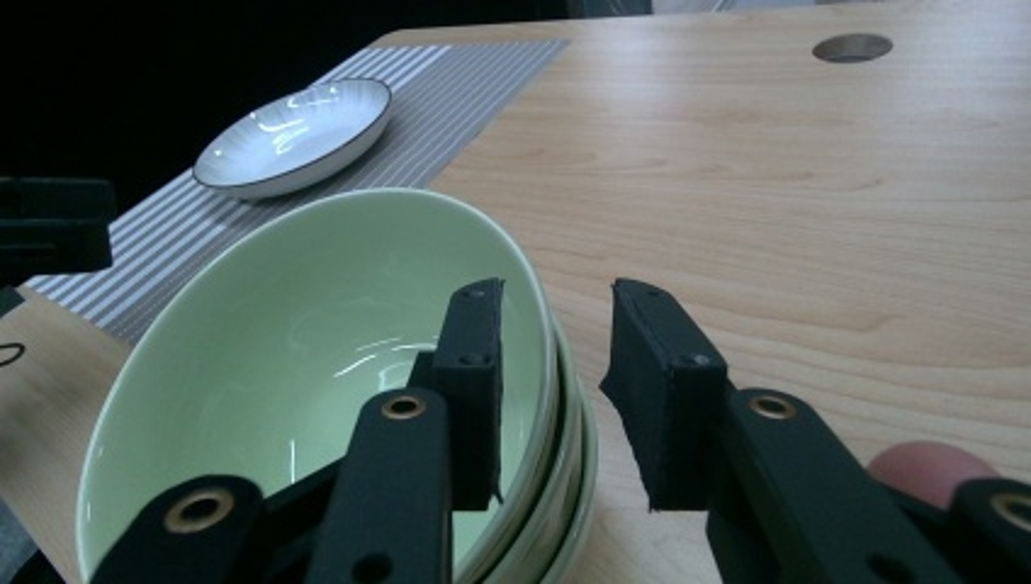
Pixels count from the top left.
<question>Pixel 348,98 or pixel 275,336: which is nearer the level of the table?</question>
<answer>pixel 348,98</answer>
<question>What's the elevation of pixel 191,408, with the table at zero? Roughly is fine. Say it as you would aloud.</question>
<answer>eighty-one millimetres</answer>
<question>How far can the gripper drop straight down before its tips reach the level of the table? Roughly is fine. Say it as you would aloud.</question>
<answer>one hundred thirteen millimetres</answer>
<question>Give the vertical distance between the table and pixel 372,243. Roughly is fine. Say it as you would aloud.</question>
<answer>one hundred eight millimetres</answer>
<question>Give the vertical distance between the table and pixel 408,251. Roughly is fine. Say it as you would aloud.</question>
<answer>one hundred four millimetres</answer>
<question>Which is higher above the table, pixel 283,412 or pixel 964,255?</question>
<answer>pixel 283,412</answer>
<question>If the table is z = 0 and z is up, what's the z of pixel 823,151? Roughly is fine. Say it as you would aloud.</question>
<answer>zero millimetres</answer>
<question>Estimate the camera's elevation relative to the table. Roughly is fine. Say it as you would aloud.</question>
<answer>one hundred ninety-seven millimetres</answer>
